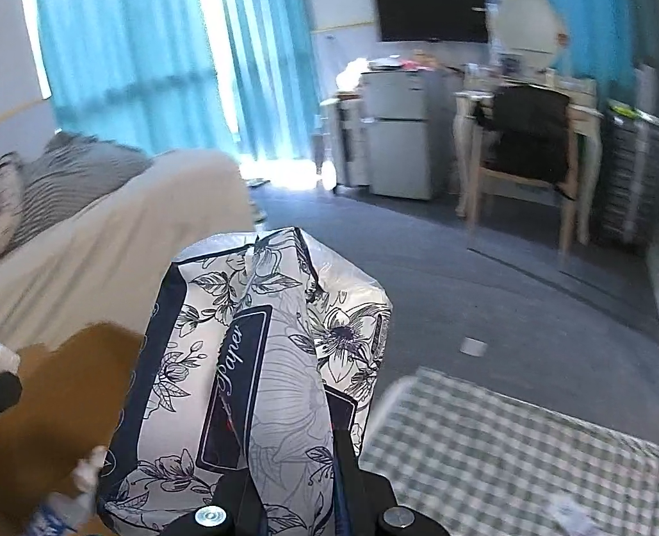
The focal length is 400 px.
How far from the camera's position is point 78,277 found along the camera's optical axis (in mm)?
970

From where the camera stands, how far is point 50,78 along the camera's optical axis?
6.338ft

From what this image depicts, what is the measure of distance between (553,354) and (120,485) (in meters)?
1.354

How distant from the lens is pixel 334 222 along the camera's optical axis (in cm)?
227.5

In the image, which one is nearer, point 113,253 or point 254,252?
point 254,252

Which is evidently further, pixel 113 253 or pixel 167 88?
pixel 167 88

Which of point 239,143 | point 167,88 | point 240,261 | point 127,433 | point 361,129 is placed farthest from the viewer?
point 239,143

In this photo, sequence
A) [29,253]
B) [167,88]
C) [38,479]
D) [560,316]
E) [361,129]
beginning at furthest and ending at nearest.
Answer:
[167,88] > [361,129] > [560,316] > [29,253] > [38,479]

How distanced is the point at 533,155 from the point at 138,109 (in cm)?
265.6

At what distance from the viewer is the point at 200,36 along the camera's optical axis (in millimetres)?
2881

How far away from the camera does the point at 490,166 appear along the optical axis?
158.1 centimetres

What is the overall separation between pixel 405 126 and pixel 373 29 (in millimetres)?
821

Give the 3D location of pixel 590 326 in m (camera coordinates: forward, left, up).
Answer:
(1.251, -0.991, -0.172)

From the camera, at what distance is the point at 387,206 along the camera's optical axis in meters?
2.394

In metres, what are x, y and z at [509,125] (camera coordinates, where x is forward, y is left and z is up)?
(1.357, -0.693, 0.573)

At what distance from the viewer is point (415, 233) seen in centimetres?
202.8

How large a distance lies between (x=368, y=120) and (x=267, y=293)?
7.829ft

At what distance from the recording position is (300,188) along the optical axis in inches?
116.70

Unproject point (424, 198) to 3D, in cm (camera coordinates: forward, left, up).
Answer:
(239.7, -58.7, 44.4)

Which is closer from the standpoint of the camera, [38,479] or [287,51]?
[38,479]

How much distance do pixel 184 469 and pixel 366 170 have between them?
2.527 metres

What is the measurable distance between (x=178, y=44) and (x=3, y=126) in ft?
5.192

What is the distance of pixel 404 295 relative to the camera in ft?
5.107
